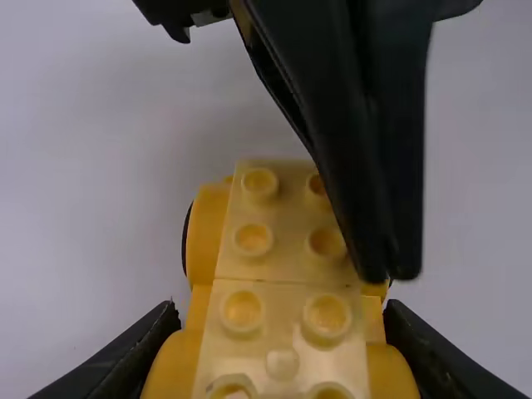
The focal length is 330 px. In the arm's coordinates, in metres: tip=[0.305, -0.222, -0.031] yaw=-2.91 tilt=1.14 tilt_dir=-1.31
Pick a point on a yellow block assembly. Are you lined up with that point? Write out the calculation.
Yellow block assembly: at (283, 349)
Where the gripper would land if lowered vertically: (274, 320)
Offset right in the image ~ 0.003 m
Offset up in the image ~ -0.016 m
Image right, in the arm's axes = (cos(yaw), sin(yaw)) = (cos(-2.91), sin(-2.91)) = (-0.973, -0.230)
Image up, in the arm's axes = (-sin(yaw), cos(yaw)) = (0.230, -0.973)
Move = offset right * image right + offset up * image up = 0.003 * (-0.973, -0.230) + (-0.016) * (0.230, -0.973) = (-0.007, 0.015) m
New position = tip + move = (0.305, -0.222) + (-0.007, 0.015) = (0.298, -0.207) m
Distance to move = sqrt((-0.007)**2 + 0.015**2) = 0.017 m
Lined up (within 0.02 m)? 0.017 < 0.02, so yes
